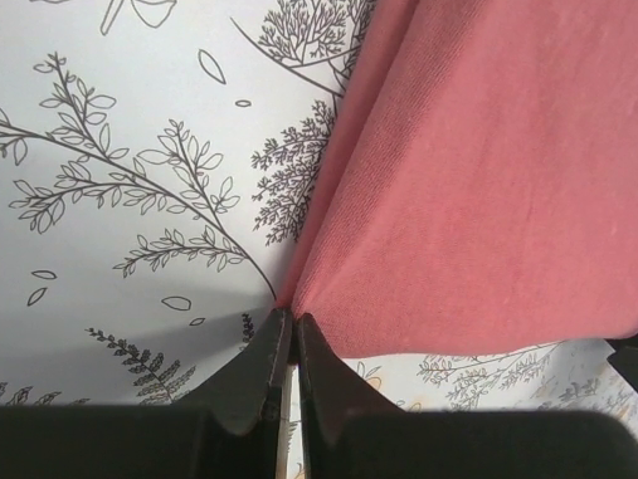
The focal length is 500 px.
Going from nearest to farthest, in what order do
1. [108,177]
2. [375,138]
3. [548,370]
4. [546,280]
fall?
[108,177]
[375,138]
[546,280]
[548,370]

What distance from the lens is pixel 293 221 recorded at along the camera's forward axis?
0.457 feet

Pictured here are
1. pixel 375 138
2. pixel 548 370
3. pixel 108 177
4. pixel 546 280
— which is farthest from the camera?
pixel 548 370

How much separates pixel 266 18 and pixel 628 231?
202 mm

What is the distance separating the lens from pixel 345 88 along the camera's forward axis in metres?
0.13

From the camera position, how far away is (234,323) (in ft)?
0.47

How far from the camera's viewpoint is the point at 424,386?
8.77 inches

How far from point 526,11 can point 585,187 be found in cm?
8.6

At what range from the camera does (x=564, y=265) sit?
0.703 feet

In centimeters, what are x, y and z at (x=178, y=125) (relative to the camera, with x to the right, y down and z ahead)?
(-3.1, -2.5, 10.9)

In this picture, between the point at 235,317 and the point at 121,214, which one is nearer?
the point at 121,214

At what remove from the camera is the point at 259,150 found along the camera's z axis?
0.406 feet

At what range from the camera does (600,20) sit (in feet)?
0.54

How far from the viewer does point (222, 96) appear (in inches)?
4.43

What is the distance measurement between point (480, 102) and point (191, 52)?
0.279ft

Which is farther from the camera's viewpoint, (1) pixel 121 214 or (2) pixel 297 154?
(2) pixel 297 154

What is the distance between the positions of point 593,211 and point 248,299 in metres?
0.15

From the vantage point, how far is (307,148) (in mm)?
132

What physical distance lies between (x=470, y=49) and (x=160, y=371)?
0.12 meters

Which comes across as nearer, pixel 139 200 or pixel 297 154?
pixel 139 200

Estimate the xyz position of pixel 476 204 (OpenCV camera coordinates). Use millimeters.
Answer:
(52, -12, 167)

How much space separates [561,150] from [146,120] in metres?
0.15

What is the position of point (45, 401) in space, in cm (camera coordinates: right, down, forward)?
(-6.7, 4.0, 11.6)
